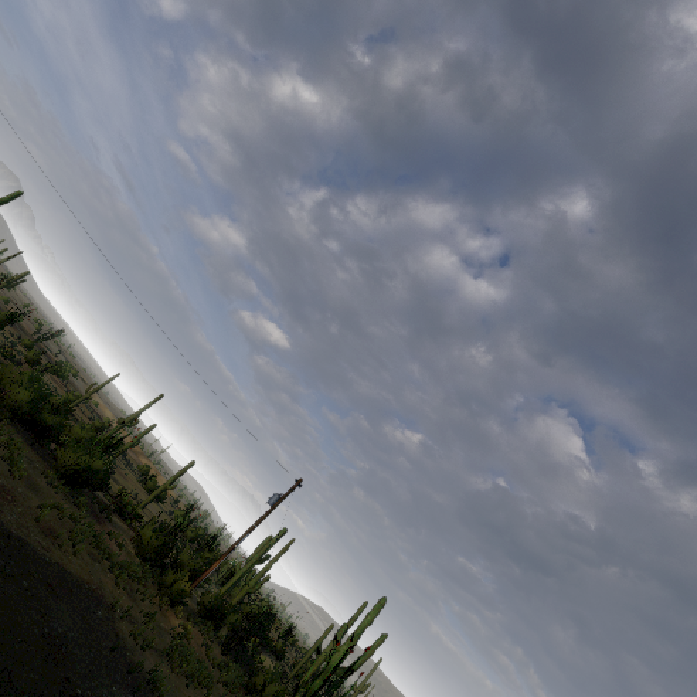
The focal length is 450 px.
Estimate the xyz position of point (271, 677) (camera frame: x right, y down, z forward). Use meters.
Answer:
(-3.67, 15.66, 22.58)

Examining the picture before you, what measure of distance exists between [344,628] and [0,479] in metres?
17.8

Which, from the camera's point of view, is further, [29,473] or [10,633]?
[29,473]

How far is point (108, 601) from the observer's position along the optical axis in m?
15.3

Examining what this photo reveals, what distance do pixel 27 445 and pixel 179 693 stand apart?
36.8 feet

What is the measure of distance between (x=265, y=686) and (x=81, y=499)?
1252 cm

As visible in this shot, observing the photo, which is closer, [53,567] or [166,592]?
[53,567]

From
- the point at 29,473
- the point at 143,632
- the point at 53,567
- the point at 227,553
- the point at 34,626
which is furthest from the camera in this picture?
the point at 227,553

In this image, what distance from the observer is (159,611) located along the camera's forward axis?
1953 cm

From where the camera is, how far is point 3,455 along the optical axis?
15493mm

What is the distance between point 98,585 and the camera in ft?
50.5

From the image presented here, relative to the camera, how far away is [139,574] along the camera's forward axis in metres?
19.3

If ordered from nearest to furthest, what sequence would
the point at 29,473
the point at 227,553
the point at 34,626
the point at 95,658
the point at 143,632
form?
1. the point at 34,626
2. the point at 95,658
3. the point at 143,632
4. the point at 29,473
5. the point at 227,553

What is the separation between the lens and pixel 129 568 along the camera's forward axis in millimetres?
19653

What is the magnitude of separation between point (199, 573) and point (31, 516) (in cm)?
1361

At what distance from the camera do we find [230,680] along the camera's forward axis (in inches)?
808

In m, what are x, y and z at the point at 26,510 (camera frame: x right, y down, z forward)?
(-9.83, 4.90, 14.36)

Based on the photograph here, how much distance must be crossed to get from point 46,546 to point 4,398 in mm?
7895

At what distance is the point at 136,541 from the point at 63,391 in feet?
212

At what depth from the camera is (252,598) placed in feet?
265

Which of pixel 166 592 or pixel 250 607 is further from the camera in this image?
pixel 250 607

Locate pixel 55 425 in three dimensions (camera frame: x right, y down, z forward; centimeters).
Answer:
(-1340, 347, 2133)

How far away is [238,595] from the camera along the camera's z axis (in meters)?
33.9
